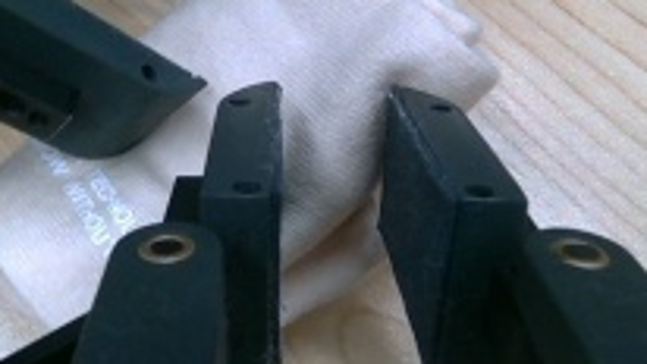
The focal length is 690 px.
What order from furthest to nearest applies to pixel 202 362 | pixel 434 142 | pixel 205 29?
pixel 205 29, pixel 434 142, pixel 202 362

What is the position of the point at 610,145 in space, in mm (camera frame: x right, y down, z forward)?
(56, -7, 138)

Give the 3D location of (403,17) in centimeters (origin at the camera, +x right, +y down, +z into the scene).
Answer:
(1.1, -2.3, 9.4)

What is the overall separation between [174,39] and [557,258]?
69 millimetres

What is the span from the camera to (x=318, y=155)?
95mm

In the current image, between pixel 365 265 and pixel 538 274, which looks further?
pixel 365 265

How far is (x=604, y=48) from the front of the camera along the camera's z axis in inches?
5.79

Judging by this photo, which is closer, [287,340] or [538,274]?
[538,274]

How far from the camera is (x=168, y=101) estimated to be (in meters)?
0.106

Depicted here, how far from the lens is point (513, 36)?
14.8 cm

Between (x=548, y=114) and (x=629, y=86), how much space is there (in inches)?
0.74

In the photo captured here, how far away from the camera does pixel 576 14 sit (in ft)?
0.495

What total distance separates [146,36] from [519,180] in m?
0.075

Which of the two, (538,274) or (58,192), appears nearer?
(538,274)

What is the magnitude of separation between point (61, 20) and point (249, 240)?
0.153 ft

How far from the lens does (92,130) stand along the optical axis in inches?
4.22

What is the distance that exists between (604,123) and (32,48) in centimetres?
10.8

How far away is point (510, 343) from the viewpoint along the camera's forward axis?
7.2 centimetres

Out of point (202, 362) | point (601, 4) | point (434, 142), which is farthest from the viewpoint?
point (601, 4)

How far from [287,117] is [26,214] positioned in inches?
1.99

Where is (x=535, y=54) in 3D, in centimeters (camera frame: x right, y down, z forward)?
(4.5, -2.7, 14.7)

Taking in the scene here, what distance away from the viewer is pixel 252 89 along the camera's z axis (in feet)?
0.310

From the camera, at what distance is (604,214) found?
0.132 meters
